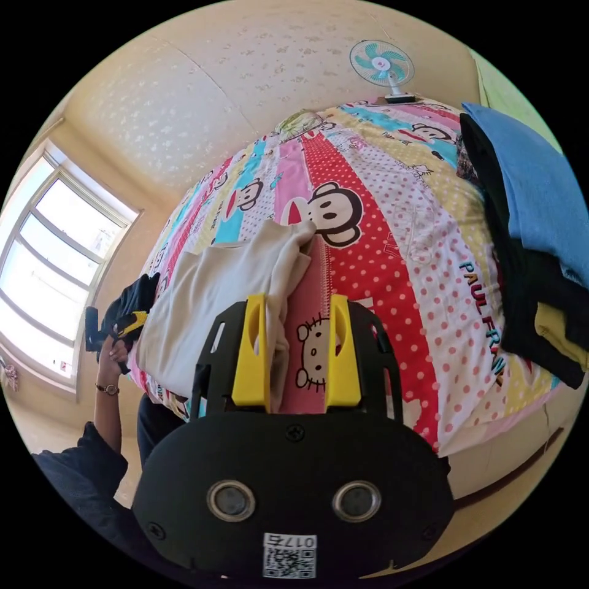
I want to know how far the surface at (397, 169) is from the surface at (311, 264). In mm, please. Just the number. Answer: 274
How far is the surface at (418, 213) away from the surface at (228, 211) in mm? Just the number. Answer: 520
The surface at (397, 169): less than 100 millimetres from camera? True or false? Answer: False
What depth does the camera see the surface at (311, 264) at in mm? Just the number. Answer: 241
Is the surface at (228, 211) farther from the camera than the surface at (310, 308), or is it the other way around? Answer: surface at (228, 211)
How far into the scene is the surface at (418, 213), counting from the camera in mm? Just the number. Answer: 197
